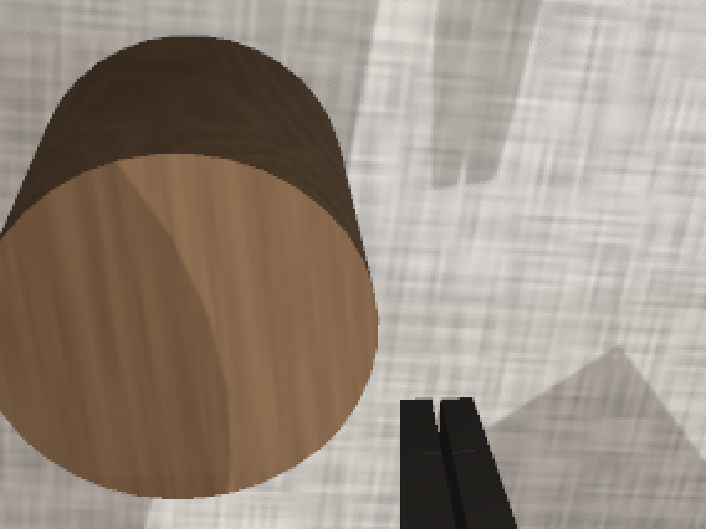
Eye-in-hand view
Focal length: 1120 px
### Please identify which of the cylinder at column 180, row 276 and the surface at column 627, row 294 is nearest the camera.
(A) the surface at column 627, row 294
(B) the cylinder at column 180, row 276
B

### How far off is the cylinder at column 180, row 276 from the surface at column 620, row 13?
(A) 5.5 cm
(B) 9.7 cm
A

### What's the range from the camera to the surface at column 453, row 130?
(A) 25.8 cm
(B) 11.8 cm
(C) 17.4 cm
B

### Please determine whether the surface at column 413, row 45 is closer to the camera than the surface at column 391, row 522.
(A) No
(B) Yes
B

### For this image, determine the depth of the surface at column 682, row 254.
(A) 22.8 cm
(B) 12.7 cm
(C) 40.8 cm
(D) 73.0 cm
B

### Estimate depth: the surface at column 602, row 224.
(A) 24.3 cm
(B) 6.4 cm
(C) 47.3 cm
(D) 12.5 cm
D

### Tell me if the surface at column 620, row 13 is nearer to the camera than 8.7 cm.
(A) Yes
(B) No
B

